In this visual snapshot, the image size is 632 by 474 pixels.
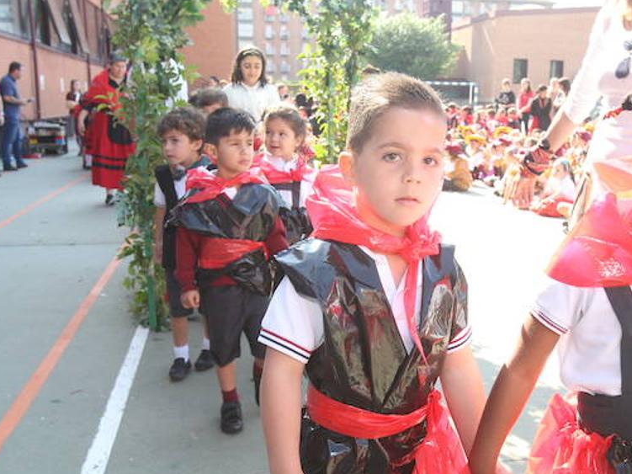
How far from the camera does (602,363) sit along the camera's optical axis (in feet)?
5.39

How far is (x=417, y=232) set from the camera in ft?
6.07

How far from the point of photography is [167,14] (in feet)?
16.1

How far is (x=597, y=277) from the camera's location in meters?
1.57

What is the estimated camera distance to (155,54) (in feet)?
15.8

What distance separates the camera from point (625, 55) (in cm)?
259

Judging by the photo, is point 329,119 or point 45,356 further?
point 329,119

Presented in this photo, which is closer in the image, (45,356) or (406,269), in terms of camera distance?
(406,269)

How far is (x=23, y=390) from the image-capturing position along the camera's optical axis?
14.1 feet

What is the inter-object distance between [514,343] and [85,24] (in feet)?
87.8

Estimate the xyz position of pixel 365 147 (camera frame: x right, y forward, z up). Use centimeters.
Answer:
(13, 182, 22)

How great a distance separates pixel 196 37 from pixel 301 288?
2765cm

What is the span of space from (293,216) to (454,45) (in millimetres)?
58999

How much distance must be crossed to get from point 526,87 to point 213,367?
15.5 m

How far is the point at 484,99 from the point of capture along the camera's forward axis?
5763cm

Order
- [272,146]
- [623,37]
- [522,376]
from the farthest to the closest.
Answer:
[272,146] → [623,37] → [522,376]

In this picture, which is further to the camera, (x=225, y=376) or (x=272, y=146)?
(x=272, y=146)

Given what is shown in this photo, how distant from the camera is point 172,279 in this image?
4198 millimetres

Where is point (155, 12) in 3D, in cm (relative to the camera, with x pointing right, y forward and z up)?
(-103, 478, 144)

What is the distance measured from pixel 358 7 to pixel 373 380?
15.0 ft

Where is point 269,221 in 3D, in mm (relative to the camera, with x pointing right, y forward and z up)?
(-243, 3851, 78)

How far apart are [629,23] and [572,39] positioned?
5468 centimetres

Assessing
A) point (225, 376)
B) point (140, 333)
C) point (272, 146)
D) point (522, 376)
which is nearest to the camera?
point (522, 376)
